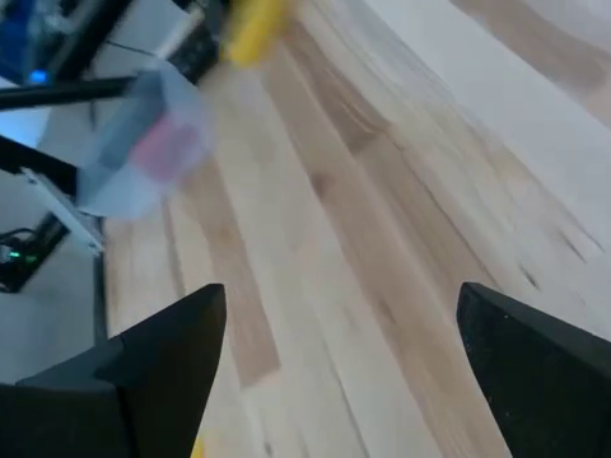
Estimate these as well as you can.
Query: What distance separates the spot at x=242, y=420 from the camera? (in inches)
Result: 13 in.
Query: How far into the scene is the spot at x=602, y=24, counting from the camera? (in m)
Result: About 0.25 m from the camera.
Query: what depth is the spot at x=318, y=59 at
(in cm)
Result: About 41 cm from the camera.
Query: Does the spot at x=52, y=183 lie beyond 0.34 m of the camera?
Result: yes
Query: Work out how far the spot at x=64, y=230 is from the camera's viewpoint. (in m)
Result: Its depth is about 0.69 m.
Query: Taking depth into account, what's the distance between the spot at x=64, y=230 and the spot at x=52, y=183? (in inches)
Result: Looks like 5 in.
